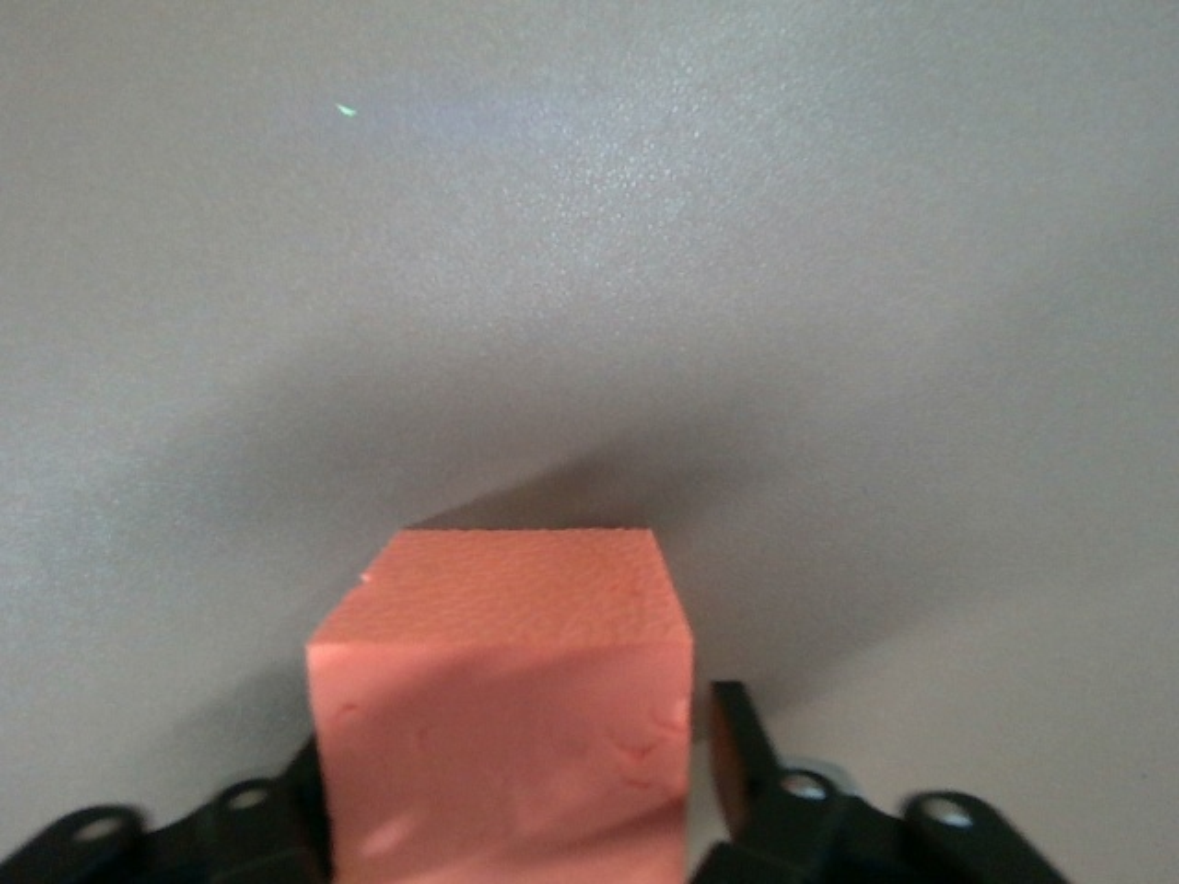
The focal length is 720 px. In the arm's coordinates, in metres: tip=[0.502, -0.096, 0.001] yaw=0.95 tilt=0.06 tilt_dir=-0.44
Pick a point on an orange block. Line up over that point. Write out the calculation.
Orange block: at (501, 673)
Where the gripper would land: (547, 704)
Error right in the image: about -0.003 m
Error up in the image: about 0.036 m
Image right, in the arm's axes = (cos(yaw), sin(yaw)) = (cos(0.95), sin(0.95)) = (0.582, 0.813)
Image up, in the arm's axes = (-sin(yaw), cos(yaw)) = (-0.813, 0.582)
Move = error right * image right + error up * image up = -0.003 * (0.582, 0.813) + 0.036 * (-0.813, 0.582) = (-0.031, 0.019) m
Goal = tip + move = (0.502, -0.096) + (-0.031, 0.019) = (0.471, -0.077) m
Distance to move = sqrt((-0.031)^2 + 0.019^2) = 0.036 m
Already lined up (within 0.02 m)? 0.036 >= 0.02, so no
